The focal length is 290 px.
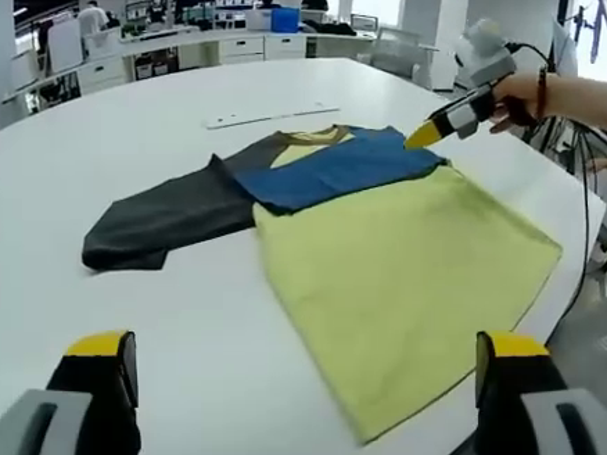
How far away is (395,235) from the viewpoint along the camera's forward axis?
308mm

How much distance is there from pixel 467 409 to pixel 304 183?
0.30 meters

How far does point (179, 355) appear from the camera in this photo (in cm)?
19.6

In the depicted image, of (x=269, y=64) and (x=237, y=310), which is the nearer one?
(x=237, y=310)

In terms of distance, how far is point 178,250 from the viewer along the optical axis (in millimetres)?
278

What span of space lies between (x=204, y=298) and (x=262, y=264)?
0.06 meters

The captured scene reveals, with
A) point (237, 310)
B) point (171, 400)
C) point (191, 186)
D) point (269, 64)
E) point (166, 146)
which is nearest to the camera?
point (171, 400)

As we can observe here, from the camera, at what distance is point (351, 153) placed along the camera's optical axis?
436 millimetres

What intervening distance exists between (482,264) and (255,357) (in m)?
0.25

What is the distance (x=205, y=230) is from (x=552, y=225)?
49.9cm

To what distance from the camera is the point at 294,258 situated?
0.910ft

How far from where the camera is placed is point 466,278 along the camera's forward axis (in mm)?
266

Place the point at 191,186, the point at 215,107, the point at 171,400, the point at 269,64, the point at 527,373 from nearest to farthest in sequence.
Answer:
1. the point at 527,373
2. the point at 171,400
3. the point at 191,186
4. the point at 215,107
5. the point at 269,64

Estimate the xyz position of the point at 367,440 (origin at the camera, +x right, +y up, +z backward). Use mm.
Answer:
(43, -145, -156)

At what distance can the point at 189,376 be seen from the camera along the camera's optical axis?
0.604 feet

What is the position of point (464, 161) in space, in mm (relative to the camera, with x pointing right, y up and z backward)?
(293, 116, -463)

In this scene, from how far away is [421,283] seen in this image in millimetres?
260

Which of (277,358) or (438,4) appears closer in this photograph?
(277,358)

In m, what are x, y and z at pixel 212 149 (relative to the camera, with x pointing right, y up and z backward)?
(-0.145, 0.124, -0.439)

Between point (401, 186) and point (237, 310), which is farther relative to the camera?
point (401, 186)

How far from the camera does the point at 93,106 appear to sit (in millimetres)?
653

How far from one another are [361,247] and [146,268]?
216 mm

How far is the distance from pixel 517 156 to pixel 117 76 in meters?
2.34
